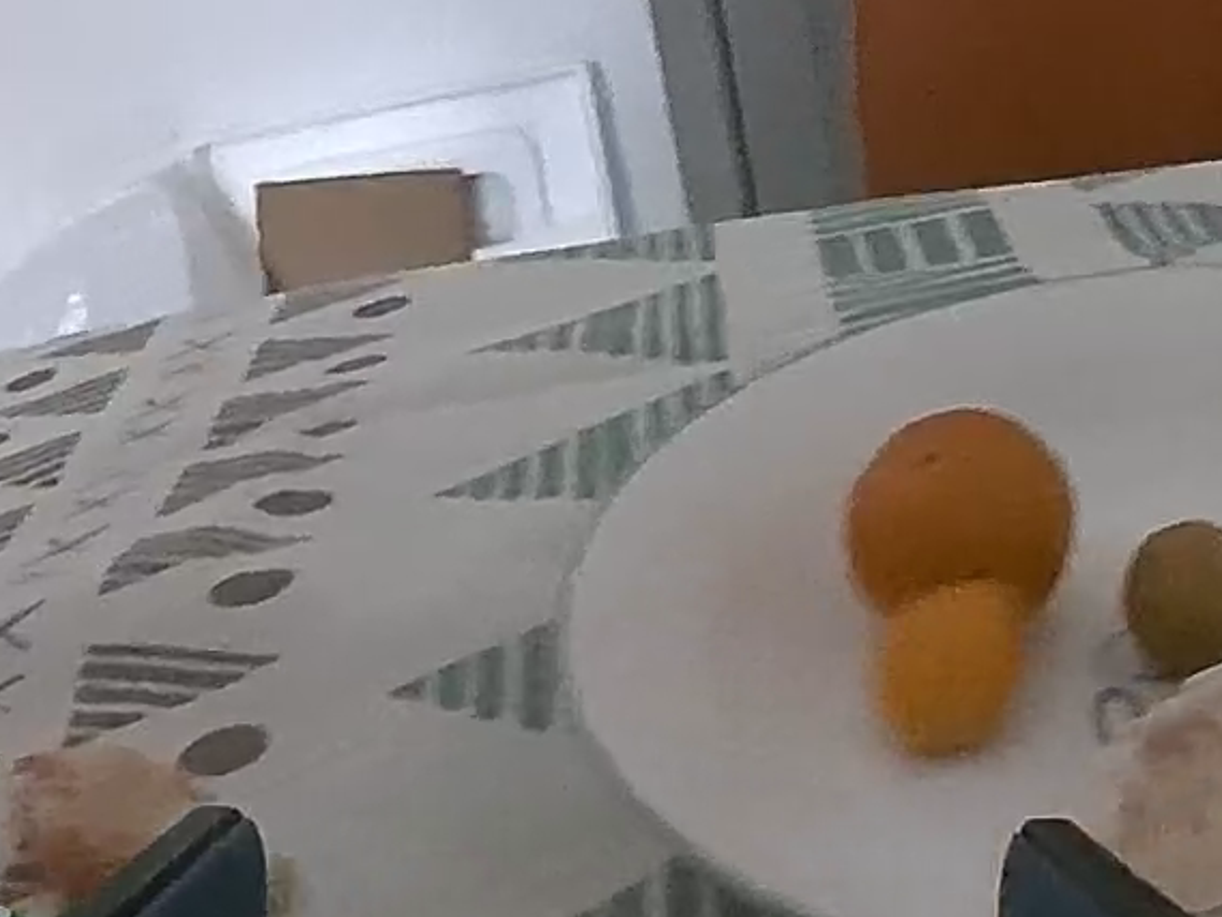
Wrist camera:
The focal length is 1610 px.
Q: right or left: where does the small orange at [950, 671] have to go to get to the kiwi?
A: Right
Q: Does the small orange at [950, 671] span less than 5.9 centimetres in width?
A: Yes
